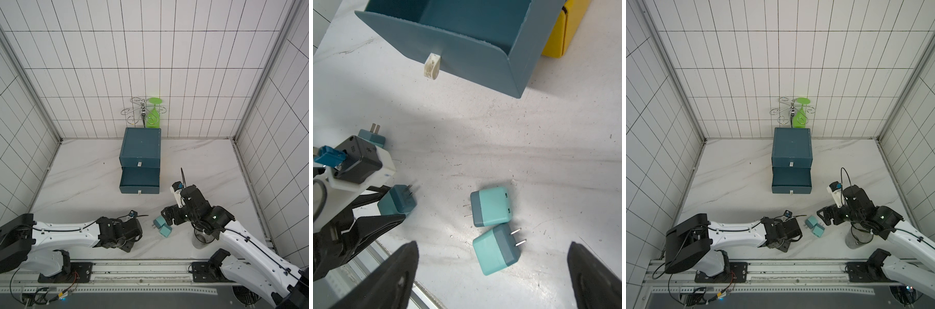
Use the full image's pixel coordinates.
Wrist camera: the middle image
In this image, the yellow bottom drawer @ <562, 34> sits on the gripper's right.
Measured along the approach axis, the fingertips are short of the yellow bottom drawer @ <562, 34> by 0.19 meters.
